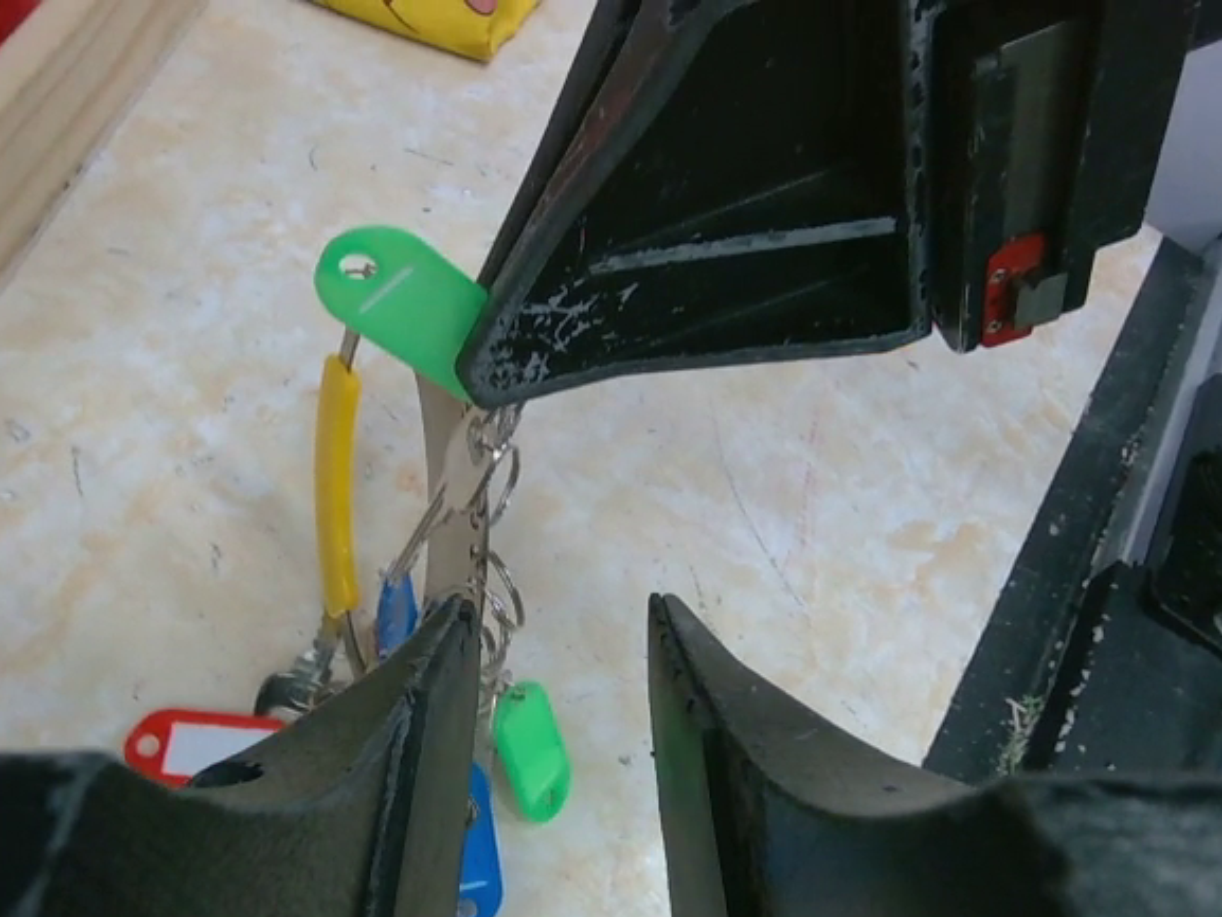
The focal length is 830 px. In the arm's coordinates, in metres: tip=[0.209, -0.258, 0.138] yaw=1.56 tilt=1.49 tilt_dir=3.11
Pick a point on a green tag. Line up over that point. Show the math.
Green tag: at (382, 280)
Going straight down, the gripper lands at: (481, 806)
Error right in the image ≈ -0.038 m
Error up in the image ≈ 0.041 m
Image right, in the arm's axes = (cos(yaw), sin(yaw)) = (cos(1.56), sin(1.56)) = (0.011, 1.000)
Image up, in the arm's axes = (-sin(yaw), cos(yaw)) = (-1.000, 0.011)
Move = error right · image right + error up · image up = -0.038 · (0.011, 1.000) + 0.041 · (-1.000, 0.011) = (-0.041, -0.038) m
Goal = tip + move = (0.209, -0.258) + (-0.041, -0.038) = (0.168, -0.296) m
Length of the move = √((-0.041)² + (-0.038)²) = 0.056 m
Lined up before the move (within 0.02 m)? 0.056 ≥ 0.02, so no
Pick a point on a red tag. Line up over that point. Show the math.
Red tag: at (174, 742)
Going straight down, the gripper lands at: (481, 806)
Error right in the image ≈ -0.089 m
Error up in the image ≈ 0.009 m
Image right, in the arm's axes = (cos(yaw), sin(yaw)) = (cos(1.56), sin(1.56)) = (0.011, 1.000)
Image up, in the arm's axes = (-sin(yaw), cos(yaw)) = (-1.000, 0.011)
Move = error right · image right + error up · image up = -0.089 · (0.011, 1.000) + 0.009 · (-1.000, 0.011) = (-0.010, -0.089) m
Goal = tip + move = (0.209, -0.258) + (-0.010, -0.089) = (0.199, -0.347) m
Length of the move = √((-0.010)² + (-0.089)²) = 0.090 m
Lined up before the move (within 0.02 m)? 0.090 ≥ 0.02, so no
